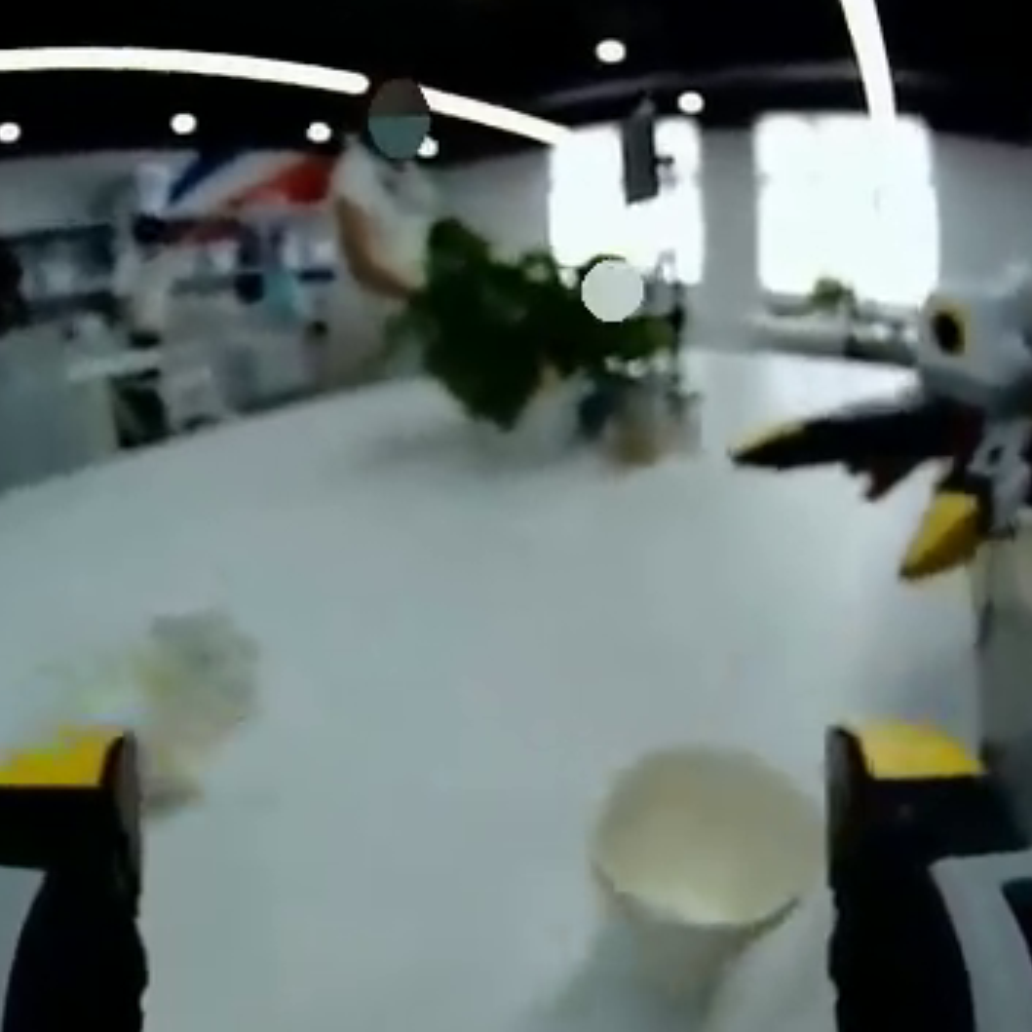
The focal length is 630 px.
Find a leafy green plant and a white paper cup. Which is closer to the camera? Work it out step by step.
Leafy green plant: at (504, 325), depth ≈ 72.7 cm
White paper cup: at (706, 843), depth ≈ 16.8 cm
Depths: 16.8 < 72.7
Answer: white paper cup
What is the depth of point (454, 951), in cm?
20.3
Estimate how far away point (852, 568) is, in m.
0.49
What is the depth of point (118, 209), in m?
4.28
